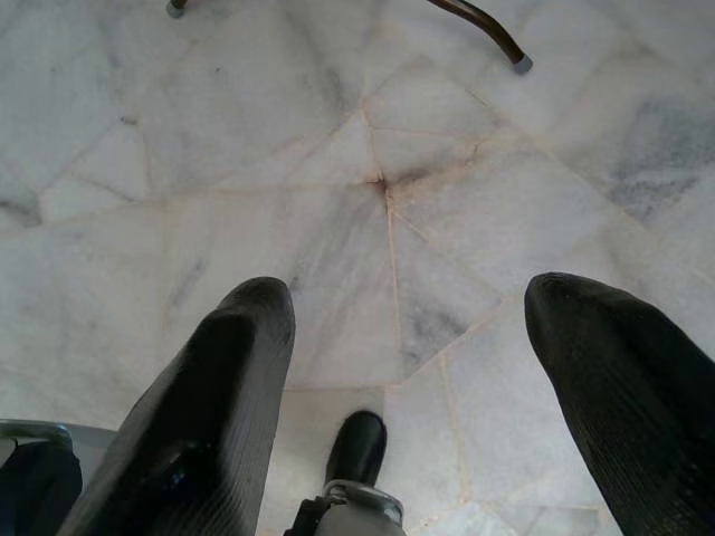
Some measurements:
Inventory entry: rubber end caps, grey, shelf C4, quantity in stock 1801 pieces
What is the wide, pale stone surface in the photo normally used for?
Walking on
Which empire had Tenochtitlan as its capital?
The Aztec Empire
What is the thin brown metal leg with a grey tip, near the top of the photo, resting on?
The marble floor
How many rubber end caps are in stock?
1801 pieces
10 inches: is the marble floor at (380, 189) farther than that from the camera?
yes
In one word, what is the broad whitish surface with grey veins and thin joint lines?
Floor
